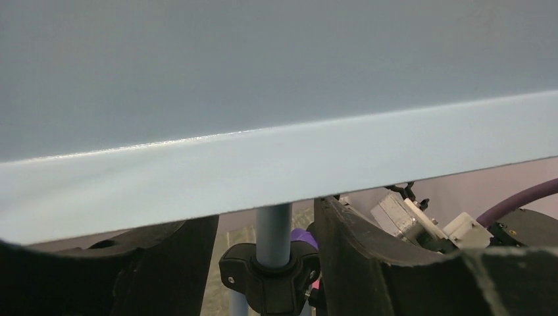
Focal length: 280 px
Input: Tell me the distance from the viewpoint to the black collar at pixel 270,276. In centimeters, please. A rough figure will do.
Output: Somewhere near 16cm.
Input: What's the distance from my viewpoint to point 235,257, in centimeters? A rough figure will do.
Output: 17cm or so.
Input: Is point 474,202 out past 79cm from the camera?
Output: no
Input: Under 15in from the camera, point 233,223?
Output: no
